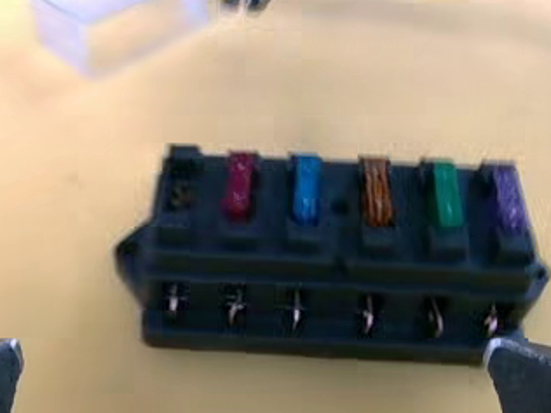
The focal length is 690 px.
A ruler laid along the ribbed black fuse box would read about 10.6cm.
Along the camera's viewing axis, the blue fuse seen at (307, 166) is 16.6cm out.
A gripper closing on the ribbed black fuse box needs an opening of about 4.9cm.
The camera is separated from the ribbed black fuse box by 15.7cm.
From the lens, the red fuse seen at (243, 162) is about 16.9cm away.
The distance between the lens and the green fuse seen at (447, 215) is 15.5cm.
